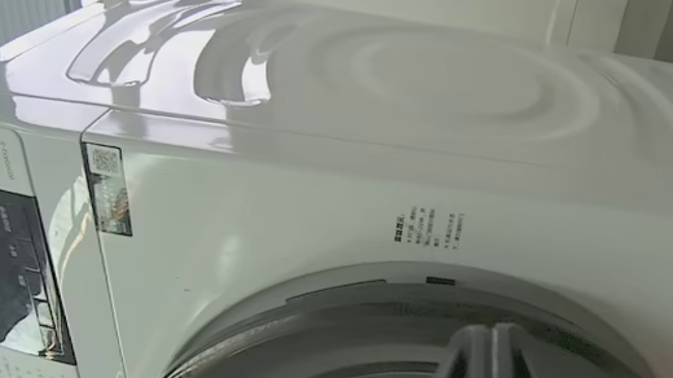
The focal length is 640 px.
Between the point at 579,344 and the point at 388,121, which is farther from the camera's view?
the point at 388,121

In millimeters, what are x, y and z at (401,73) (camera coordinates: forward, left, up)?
(565, -57, 101)

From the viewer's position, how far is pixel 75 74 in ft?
1.694

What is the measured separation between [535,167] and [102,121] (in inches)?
11.20

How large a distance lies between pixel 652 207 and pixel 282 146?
0.245 m

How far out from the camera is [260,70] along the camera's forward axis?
1.785ft

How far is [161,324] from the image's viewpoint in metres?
0.493

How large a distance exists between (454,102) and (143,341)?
0.301 meters

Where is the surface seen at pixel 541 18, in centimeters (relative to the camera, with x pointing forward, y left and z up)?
(114.6, -37.3, 31.5)

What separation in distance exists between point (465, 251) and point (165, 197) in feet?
0.649

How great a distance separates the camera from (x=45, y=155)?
1.474 feet

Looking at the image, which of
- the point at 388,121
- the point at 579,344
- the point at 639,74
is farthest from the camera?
the point at 639,74

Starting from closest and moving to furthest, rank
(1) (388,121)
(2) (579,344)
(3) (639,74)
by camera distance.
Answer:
(2) (579,344)
(1) (388,121)
(3) (639,74)

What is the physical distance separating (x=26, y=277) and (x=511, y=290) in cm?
34.8

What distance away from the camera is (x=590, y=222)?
392 millimetres

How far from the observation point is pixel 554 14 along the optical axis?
1.113 m

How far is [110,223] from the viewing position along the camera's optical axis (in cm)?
46.1

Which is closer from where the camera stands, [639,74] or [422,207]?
[422,207]

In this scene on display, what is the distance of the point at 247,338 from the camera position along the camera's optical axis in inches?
17.30

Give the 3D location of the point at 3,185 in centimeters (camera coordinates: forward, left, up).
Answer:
(47.0, 21.7, 0.1)

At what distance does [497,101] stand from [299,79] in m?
0.161

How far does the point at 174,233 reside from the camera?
45.3 cm
